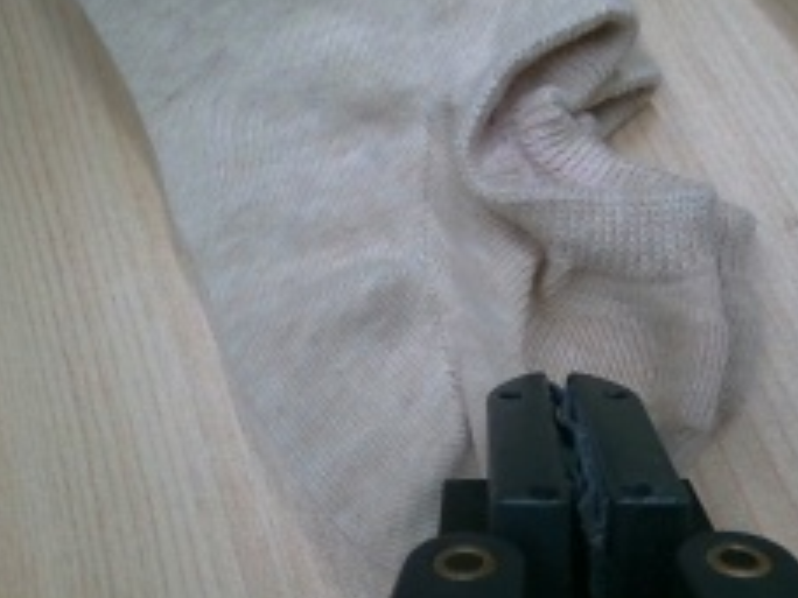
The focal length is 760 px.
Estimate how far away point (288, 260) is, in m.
0.135
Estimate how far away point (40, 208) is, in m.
0.147
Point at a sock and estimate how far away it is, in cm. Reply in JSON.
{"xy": [330, 229], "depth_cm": 13.6}
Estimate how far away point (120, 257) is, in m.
0.141
